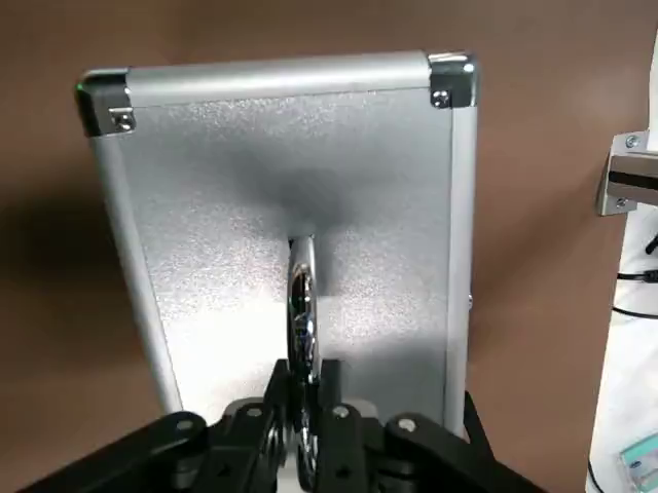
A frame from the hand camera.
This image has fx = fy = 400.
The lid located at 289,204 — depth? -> 0.167 m.
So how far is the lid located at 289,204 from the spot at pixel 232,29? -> 0.185 m.
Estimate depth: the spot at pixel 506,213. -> 0.375 m.
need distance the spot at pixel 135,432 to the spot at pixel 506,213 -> 0.358 m.
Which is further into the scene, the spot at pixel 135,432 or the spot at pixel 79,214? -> The spot at pixel 79,214.
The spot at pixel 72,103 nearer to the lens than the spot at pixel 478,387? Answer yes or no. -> Yes.
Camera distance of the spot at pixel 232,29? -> 0.279 m.
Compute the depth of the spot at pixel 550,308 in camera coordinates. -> 0.425 m.
